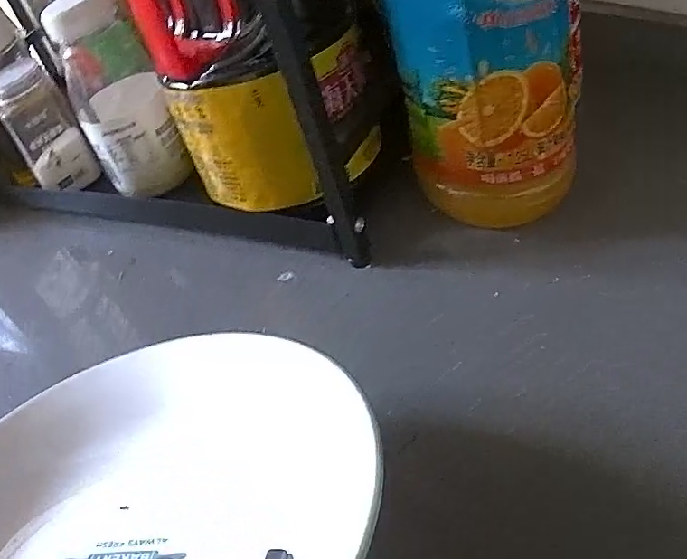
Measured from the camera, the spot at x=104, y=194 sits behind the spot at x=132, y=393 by 182 millimeters.
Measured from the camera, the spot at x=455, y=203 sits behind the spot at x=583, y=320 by 46 millimeters.
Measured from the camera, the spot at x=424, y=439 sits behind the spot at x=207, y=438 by 61 millimeters.
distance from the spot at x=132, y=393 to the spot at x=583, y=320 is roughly 194 millimeters
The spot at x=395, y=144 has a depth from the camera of 367 millimeters.
